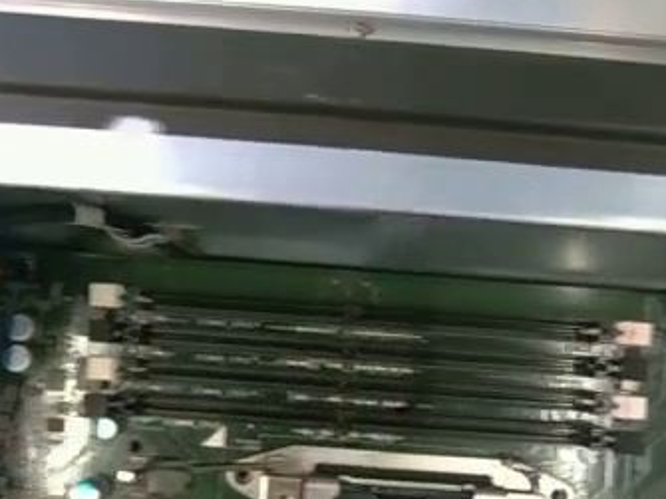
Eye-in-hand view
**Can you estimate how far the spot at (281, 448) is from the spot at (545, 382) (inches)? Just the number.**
3.2

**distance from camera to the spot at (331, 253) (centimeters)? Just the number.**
22.5

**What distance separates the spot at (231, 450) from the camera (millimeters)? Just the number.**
228

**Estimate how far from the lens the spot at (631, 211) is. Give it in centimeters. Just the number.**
9.0

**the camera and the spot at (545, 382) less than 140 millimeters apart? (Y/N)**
N

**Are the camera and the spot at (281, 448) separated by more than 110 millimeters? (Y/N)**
Y

